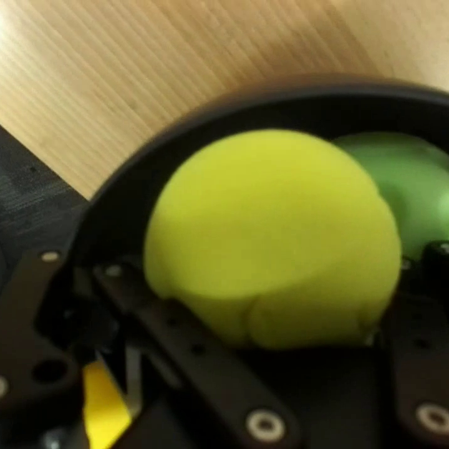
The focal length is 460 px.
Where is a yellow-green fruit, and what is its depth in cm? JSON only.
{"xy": [274, 241], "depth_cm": 10.6}
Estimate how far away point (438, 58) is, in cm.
15.8
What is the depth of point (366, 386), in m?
0.09
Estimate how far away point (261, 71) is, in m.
0.17
